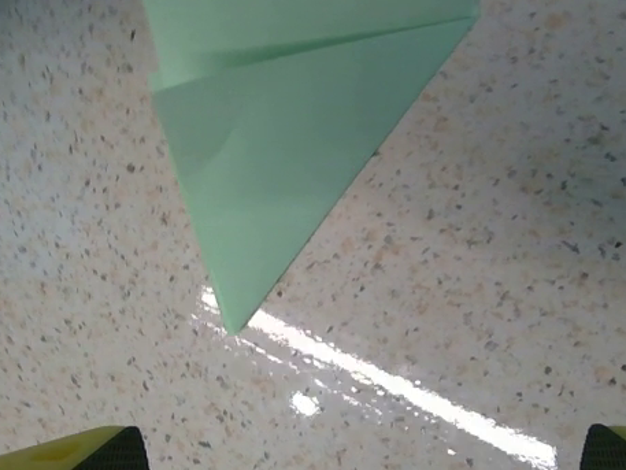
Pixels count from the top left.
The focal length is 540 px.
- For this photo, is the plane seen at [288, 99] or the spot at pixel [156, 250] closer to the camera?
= plane seen at [288, 99]
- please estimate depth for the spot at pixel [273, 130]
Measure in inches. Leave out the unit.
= 7.2
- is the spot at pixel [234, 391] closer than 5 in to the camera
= Nope.
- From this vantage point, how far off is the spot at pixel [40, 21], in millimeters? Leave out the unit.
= 223
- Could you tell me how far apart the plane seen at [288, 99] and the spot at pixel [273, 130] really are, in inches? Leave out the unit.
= 0.5
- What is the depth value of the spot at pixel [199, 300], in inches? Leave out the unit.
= 8.1
